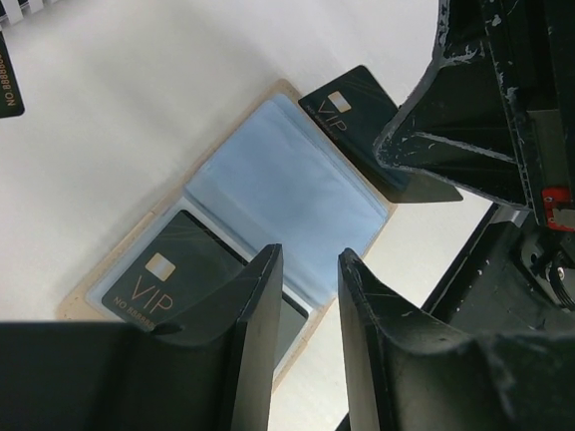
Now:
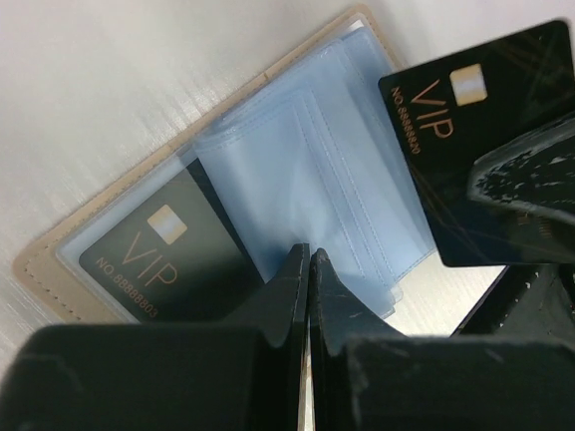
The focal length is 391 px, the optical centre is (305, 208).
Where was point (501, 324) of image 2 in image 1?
[458, 309]
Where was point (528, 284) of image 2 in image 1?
[480, 271]
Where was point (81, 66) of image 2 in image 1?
[86, 166]
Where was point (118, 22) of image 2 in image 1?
[107, 130]
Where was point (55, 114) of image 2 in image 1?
[73, 202]
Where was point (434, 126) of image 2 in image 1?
moved
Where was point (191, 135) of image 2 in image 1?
[170, 199]
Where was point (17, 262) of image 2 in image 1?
[60, 308]
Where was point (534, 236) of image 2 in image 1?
moved
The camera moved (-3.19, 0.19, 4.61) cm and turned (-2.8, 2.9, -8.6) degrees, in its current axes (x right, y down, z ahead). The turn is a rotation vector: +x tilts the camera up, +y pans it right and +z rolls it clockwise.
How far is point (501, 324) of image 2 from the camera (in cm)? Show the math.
Same point in image 1: (458, 309)
Lens distortion: small
Corrected for the turn = (458, 309) rotated by (2.8, -2.9, 8.6) degrees = (419, 307)
Shift in x = 419 - 501 = -82 px
Pixels from centre = 419 - 305 = 114 px
Depth = (focal length · move right - pixels from centre · move ahead) / shift = (391 · (-3.19) - 114 · 4.61) / (-82) = (-1247.29 - 525.54) / (-82) = -1772.83 / (-82) = 21.6 cm
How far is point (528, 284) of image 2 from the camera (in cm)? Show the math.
Same point in image 1: (480, 271)
Lens distortion: small
Corrected for the turn = (480, 271) rotated by (2.8, -2.9, 8.6) degrees = (446, 274)
Shift in x = 446 - 528 = -82 px
Pixels from centre = 446 - 305 = 141 px
Depth = (focal length · move right - pixels from centre · move ahead) / shift = (391 · (-3.19) - 141 · 4.61) / (-82) = (-1247.29 - 650.01) / (-82) = -1897.3 / (-82) = 23.1 cm
